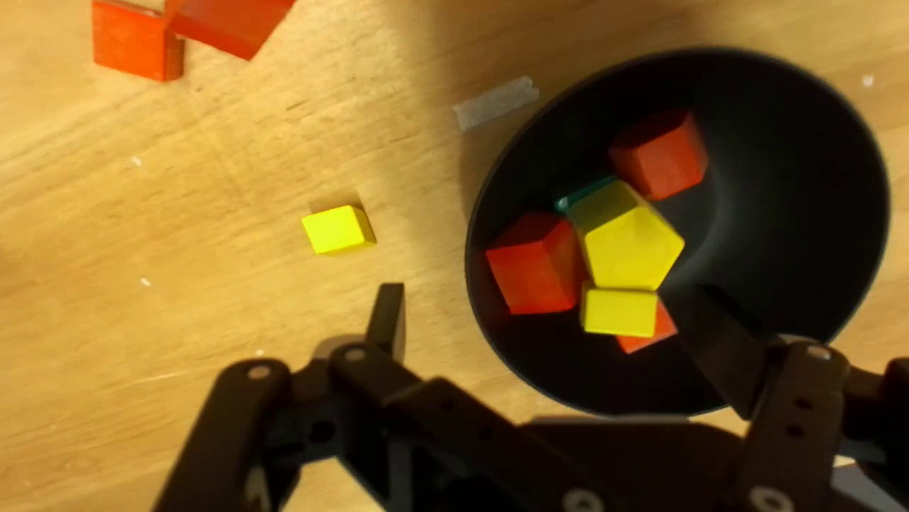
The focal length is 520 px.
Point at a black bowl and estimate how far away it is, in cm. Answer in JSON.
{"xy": [781, 221], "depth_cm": 25.1}
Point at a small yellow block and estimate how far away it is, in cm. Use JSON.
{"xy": [339, 232], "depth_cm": 26.6}
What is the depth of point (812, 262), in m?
0.239
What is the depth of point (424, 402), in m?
0.091
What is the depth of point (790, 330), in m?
0.244
